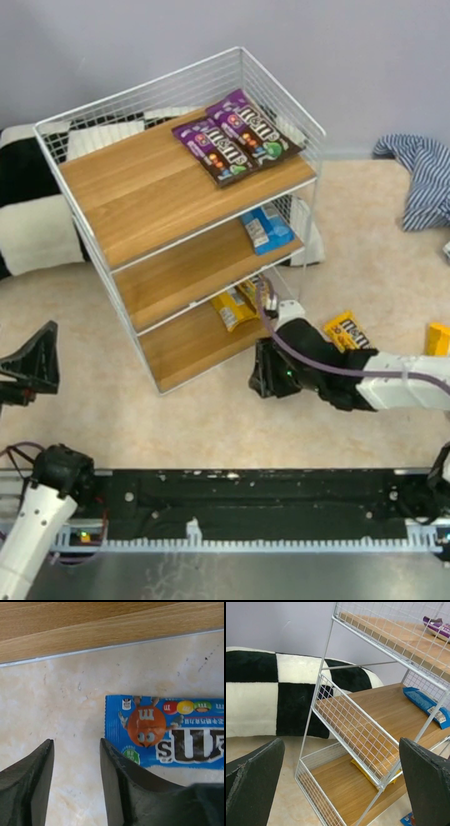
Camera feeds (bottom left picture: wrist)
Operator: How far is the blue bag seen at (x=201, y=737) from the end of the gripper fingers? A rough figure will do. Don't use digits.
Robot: Eighty-nine millimetres
